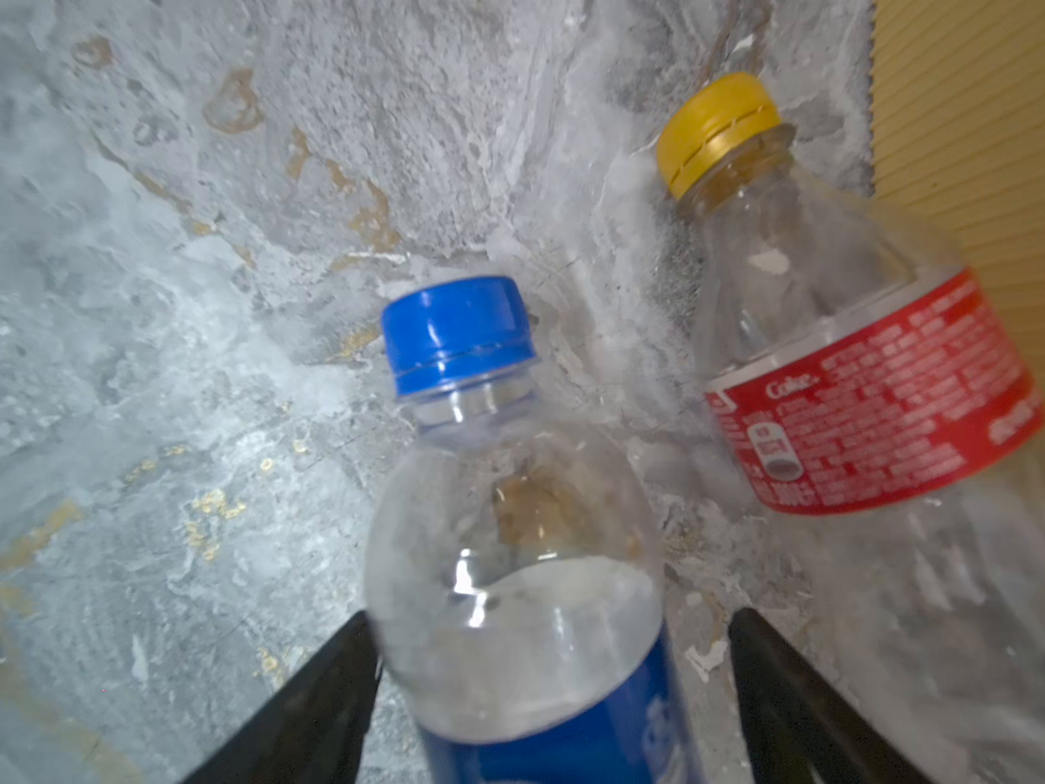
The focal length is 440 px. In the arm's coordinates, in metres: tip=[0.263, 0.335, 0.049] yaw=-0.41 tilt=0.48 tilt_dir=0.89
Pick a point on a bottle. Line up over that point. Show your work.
Bottle: at (1008, 649)
Where the gripper would land: (546, 635)
Gap right in the picture ≈ 0.084 m
Gap up in the picture ≈ 0.004 m
Picture right, in the arm's axes = (cos(yaw), sin(yaw)) = (cos(-0.41), sin(-0.41)) = (0.917, -0.399)
Picture up, in the arm's axes = (-sin(yaw), cos(yaw)) = (0.399, 0.917)
Move = gap right * picture right + gap up * picture up = 0.084 * (0.917, -0.399) + 0.004 * (0.399, 0.917) = (0.079, -0.030) m
Goal = tip + move = (0.263, 0.335) + (0.079, -0.030) = (0.342, 0.305) m
Length of the move = sqrt(0.079^2 + (-0.030)^2) = 0.085 m
Lined up already (within 0.02 m)? 0.085 >= 0.02, so no
